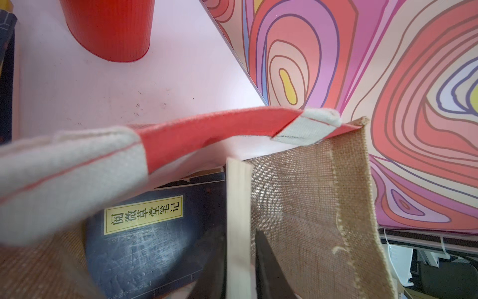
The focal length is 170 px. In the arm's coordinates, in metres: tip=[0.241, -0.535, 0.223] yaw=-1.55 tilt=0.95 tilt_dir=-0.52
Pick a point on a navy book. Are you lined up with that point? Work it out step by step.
Navy book: pixel (150, 246)
Going straight down, the gripper lands at: (240, 241)
Offset right in the picture ≈ -0.012 m
Offset up in the picture ≈ -0.035 m
Picture right, in the arm's axes = (cos(yaw), sin(yaw)) = (cos(-1.55), sin(-1.55)) = (0.021, -1.000)
Picture up, in the arm's axes = (-sin(yaw), cos(yaw)) = (1.000, 0.021)
Move = offset right · picture right + offset up · picture up = -0.012 · (0.021, -1.000) + (-0.035) · (1.000, 0.021) = (-0.035, 0.011) m
New position = tip + move = (0.241, -0.535) + (-0.035, 0.011) = (0.206, -0.524) m
Length of the move = √((-0.035)² + 0.011²) = 0.037 m
Lined up (within 0.02 m)? 0.037 ≥ 0.02, so no
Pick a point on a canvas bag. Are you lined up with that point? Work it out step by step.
Canvas bag: pixel (70, 171)
Going straight down, the gripper lands at: (240, 241)
Offset right in the picture ≈ -0.075 m
Offset up in the picture ≈ 0.030 m
Picture right, in the arm's axes = (cos(yaw), sin(yaw)) = (cos(-1.55), sin(-1.55)) = (0.021, -1.000)
Picture up, in the arm's axes = (-sin(yaw), cos(yaw)) = (1.000, 0.021)
Move = offset right · picture right + offset up · picture up = -0.075 · (0.021, -1.000) + 0.030 · (1.000, 0.021) = (0.028, 0.076) m
New position = tip + move = (0.241, -0.535) + (0.028, 0.076) = (0.269, -0.459) m
Length of the move = √(0.028² + 0.076²) = 0.081 m
Lined up (within 0.02 m)? 0.081 ≥ 0.02, so no
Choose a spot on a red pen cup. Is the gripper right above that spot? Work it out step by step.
Red pen cup: pixel (108, 25)
Going straight down, the gripper lands at: (240, 241)
Offset right in the picture ≈ -0.103 m
Offset up in the picture ≈ 0.221 m
Picture right, in the arm's axes = (cos(yaw), sin(yaw)) = (cos(-1.55), sin(-1.55)) = (0.021, -1.000)
Picture up, in the arm's axes = (-sin(yaw), cos(yaw)) = (1.000, 0.021)
Move = offset right · picture right + offset up · picture up = -0.103 · (0.021, -1.000) + 0.221 · (1.000, 0.021) = (0.219, 0.108) m
New position = tip + move = (0.241, -0.535) + (0.219, 0.108) = (0.460, -0.427) m
Length of the move = √(0.219² + 0.108²) = 0.244 m
Lined up (within 0.02 m)? 0.244 ≥ 0.02, so no
